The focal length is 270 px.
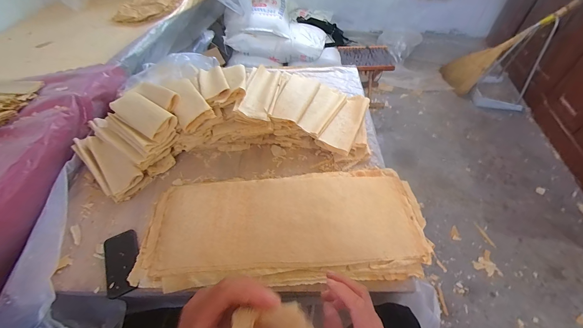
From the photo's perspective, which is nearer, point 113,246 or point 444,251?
point 113,246

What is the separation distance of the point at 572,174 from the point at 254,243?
1.764 metres

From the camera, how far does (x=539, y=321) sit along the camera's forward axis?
100.5 centimetres

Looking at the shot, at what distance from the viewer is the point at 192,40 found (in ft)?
5.945

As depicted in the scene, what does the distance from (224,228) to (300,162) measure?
325 millimetres

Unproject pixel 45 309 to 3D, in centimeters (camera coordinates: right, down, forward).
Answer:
(-56.4, 33.3, 61.1)

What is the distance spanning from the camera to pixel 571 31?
1.505m

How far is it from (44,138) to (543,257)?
6.418 feet

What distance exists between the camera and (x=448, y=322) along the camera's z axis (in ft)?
3.324

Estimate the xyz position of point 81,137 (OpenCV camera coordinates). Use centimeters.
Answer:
(-74.3, -9.5, 94.3)

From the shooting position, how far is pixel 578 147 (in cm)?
141.6

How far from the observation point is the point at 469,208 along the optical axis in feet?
4.301

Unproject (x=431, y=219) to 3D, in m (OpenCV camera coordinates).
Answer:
(0.671, 0.265, 1.277)

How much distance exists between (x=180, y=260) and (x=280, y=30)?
1.746 meters

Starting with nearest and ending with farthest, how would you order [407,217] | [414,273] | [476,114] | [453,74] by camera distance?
1. [414,273]
2. [407,217]
3. [476,114]
4. [453,74]

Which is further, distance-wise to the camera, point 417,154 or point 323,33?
point 323,33

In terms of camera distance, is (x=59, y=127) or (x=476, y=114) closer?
(x=59, y=127)

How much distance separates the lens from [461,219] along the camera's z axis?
4.180 feet

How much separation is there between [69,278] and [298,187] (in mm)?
632

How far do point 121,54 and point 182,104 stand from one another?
19.66 inches

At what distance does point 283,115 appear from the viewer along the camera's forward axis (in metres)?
0.865

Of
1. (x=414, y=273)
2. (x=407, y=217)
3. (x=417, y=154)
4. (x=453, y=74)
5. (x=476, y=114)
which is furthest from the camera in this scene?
(x=453, y=74)

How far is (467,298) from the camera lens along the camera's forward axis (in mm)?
1056
